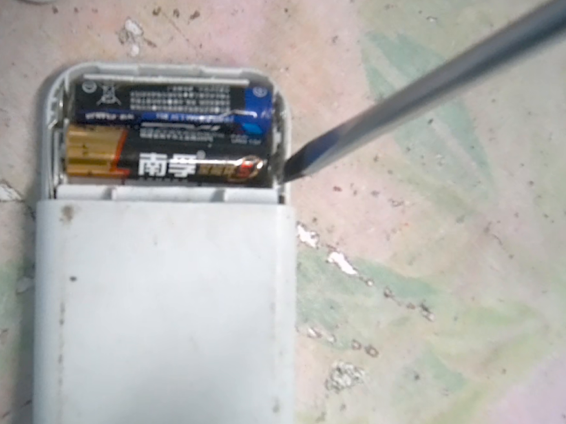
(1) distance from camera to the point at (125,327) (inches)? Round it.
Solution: about 3 in
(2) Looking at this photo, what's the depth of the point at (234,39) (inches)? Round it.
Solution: about 4 in
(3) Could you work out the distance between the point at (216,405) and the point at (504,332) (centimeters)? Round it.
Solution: about 9 cm
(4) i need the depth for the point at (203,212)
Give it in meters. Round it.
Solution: about 0.08 m
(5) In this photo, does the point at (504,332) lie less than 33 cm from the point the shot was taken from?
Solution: yes
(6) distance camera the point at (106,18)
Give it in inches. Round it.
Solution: about 4 in
